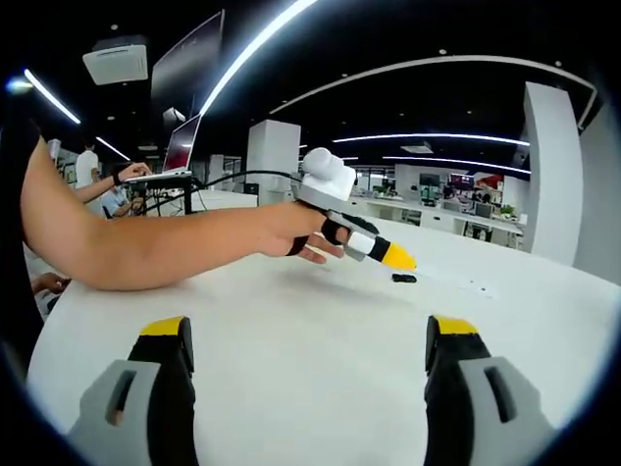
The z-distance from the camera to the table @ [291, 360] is 14.9 cm.
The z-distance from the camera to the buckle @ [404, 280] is 30.4 cm.
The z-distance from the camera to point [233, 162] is 527.3 cm.
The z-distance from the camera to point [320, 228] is 26.4 cm.
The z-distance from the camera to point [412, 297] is 25.4 cm.
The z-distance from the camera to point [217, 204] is 192.6 cm.
